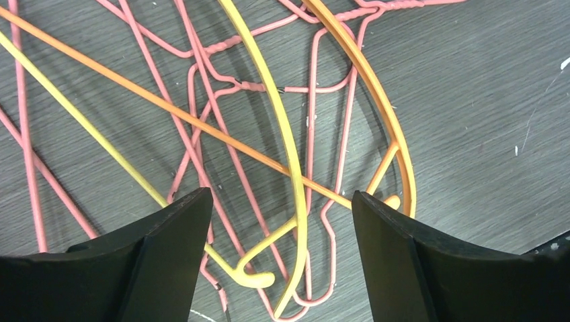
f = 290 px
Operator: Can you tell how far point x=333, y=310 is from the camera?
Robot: 24.3 centimetres.
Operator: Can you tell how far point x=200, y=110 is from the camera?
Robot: 20.4 centimetres.
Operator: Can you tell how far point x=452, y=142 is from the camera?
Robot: 23.8 centimetres.
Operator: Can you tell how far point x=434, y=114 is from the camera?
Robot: 23.2 centimetres.
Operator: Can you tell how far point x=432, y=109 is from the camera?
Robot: 23.1 centimetres.
